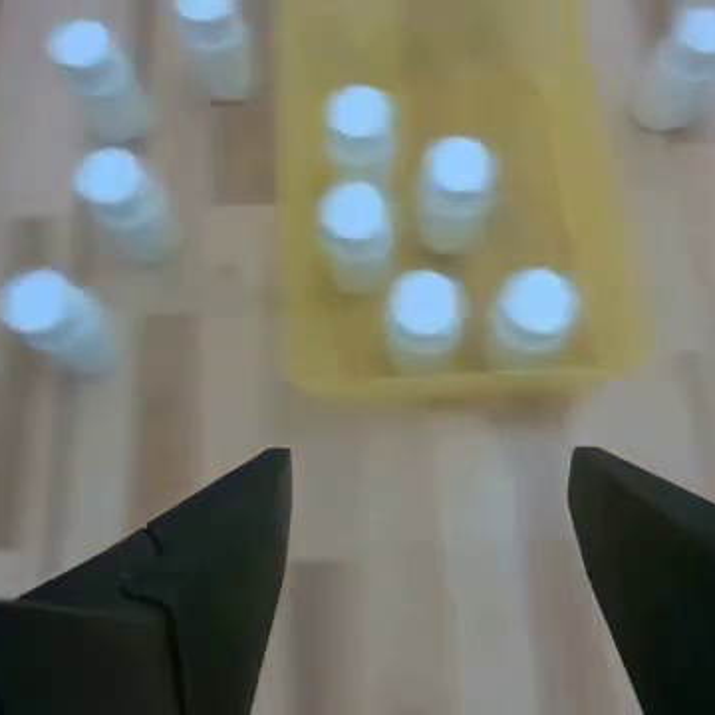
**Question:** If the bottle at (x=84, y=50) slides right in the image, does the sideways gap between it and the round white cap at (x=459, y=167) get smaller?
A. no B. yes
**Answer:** B.

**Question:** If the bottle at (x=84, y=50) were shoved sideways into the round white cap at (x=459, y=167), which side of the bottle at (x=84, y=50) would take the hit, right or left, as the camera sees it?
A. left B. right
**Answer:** B.

